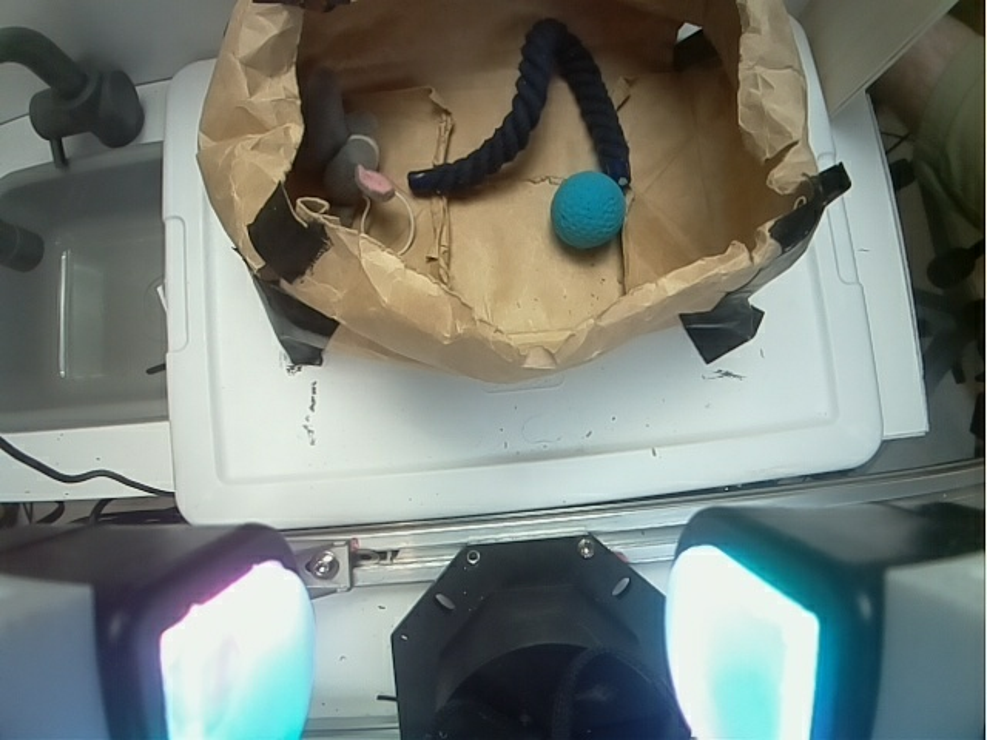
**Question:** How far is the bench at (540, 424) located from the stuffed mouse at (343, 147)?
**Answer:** 18.5 cm.

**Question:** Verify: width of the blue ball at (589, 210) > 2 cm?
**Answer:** Yes.

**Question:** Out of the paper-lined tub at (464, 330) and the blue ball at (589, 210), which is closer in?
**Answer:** The paper-lined tub.

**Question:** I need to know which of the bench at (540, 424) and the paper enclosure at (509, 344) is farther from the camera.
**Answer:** The bench.

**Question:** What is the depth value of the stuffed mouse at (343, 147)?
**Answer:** 26.8 cm.

